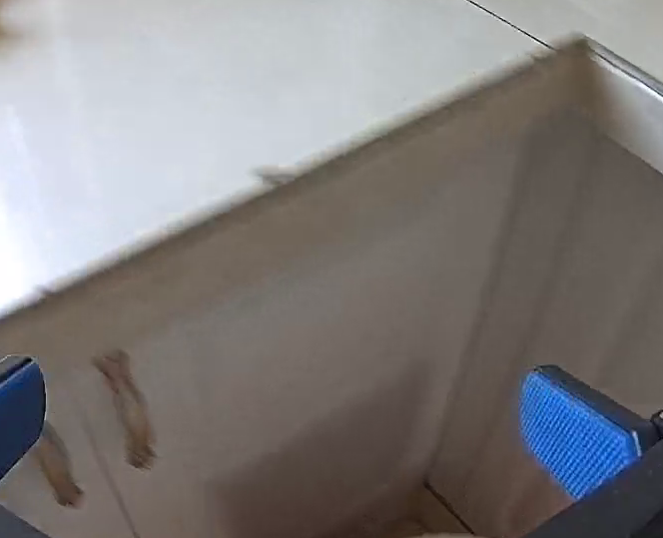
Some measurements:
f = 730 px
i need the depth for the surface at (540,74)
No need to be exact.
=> It's about 39 centimeters away.
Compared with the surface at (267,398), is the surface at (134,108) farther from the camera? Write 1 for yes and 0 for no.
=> 0
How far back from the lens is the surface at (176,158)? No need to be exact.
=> About 32 centimeters from the camera.
